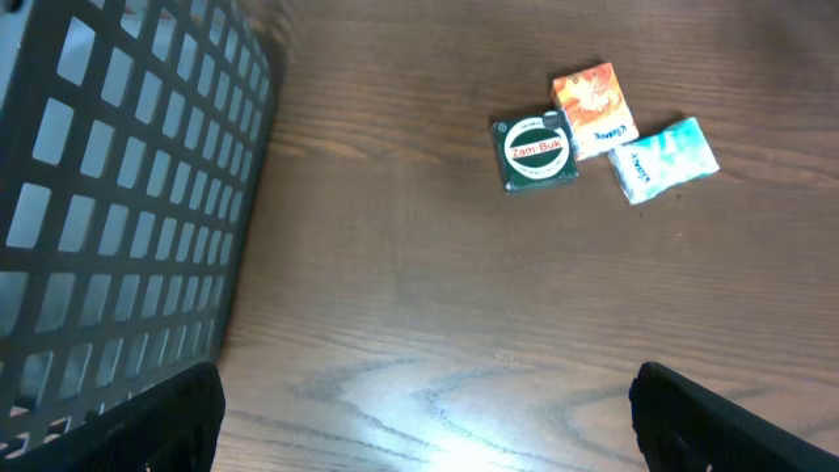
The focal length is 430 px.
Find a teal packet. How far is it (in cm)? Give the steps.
Location: (669, 157)
Edge pixels: (619, 179), (707, 142)
Size in pixels = √((707 − 619)² + (179 − 142)²) = 95 px
Actual size ≈ 7.7 cm
Depth = focal length × actual size ÷ size in pixels = 430 × 7.7 ÷ 95 = 34.9 cm
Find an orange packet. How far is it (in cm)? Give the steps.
Location: (586, 92)
Edge pixels: (579, 73), (609, 149)
Size in pixels = √((609 − 579)² + (149 − 73)²) = 82 px
Actual size ≈ 7.4 cm
Depth = focal length × actual size ÷ size in pixels = 430 × 7.4 ÷ 82 = 38.8 cm
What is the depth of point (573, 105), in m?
0.37
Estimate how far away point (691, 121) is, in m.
0.36
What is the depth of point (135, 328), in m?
0.24
